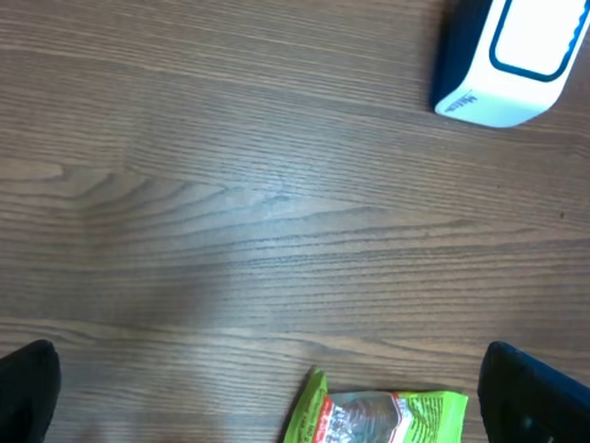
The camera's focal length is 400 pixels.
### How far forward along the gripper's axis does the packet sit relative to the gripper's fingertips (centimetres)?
17.9 centimetres ahead.

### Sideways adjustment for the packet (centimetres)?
10.2 centimetres right, approximately.

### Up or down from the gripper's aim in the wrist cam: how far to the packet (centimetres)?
You need 24.9 centimetres down.

